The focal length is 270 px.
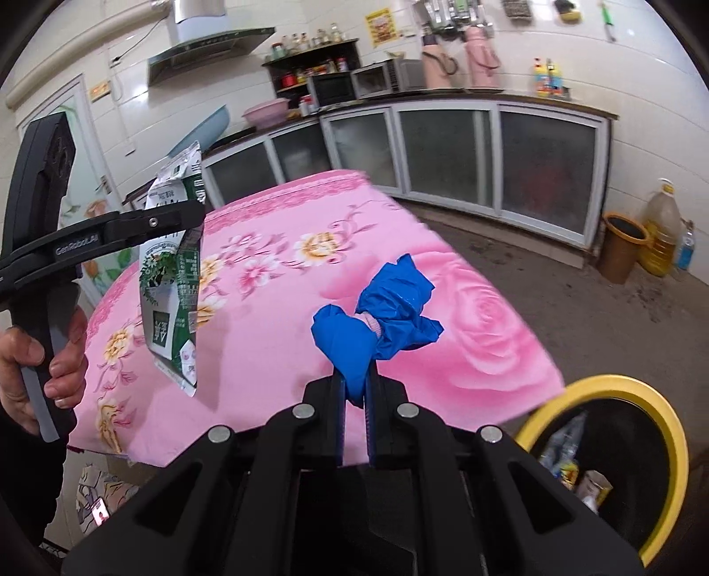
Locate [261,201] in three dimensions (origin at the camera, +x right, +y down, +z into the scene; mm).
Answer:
(-272, -254, 738)

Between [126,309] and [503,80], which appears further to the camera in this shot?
[503,80]

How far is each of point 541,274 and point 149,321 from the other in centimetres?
131.1

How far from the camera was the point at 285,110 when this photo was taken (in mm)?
1648

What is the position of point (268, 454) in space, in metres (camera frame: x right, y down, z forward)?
(-0.022, 0.043, 0.058)

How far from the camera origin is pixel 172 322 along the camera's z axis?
0.162 metres

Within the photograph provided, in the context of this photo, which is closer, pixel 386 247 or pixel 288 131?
pixel 386 247

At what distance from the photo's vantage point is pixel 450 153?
1181mm

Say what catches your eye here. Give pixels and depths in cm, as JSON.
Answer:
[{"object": "tabletop", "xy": [275, 310], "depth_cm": 34.1}, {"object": "blue plastic wad", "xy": [381, 319], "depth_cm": 12.2}]

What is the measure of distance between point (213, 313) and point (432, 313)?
0.992 feet

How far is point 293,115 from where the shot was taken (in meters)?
1.797

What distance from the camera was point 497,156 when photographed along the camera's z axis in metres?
0.999

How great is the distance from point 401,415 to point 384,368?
0.164 metres

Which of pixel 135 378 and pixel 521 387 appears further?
pixel 135 378

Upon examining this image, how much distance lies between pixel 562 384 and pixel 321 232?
1.441 feet

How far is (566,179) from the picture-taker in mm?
815

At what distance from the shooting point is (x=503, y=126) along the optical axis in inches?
35.07

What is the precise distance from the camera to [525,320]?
86.0 cm
